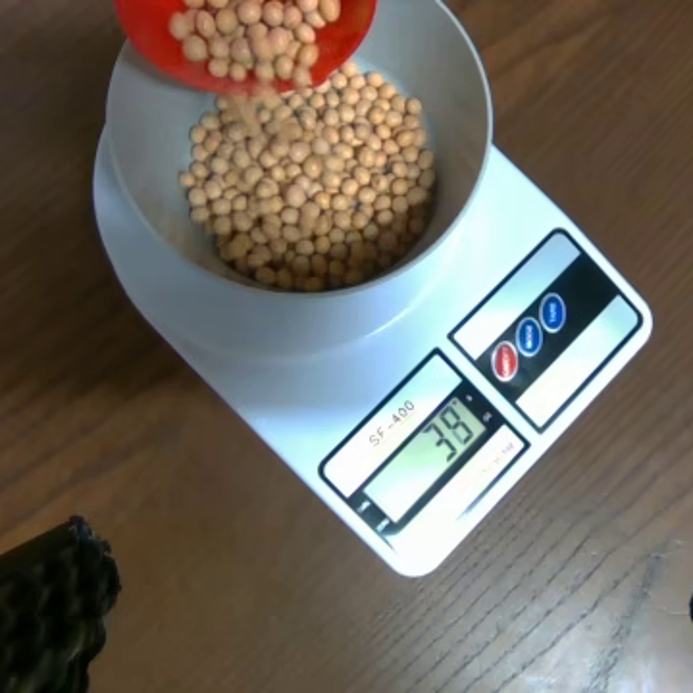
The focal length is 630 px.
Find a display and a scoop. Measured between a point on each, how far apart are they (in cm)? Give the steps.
Display: at (453, 430), depth ≈ 24.9 cm
Scoop: at (170, 58), depth ≈ 17.5 cm
Difference in the image plane ≈ 14.2 cm
Depth difference = 24.9 - 17.5 = 7.4 cm
Distance = √(difference in the image plane² + depth difference²) = √(14.2² + 7.4²) = 16.0 cm
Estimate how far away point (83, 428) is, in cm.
25.6
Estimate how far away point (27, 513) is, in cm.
24.9
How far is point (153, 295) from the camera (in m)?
0.202
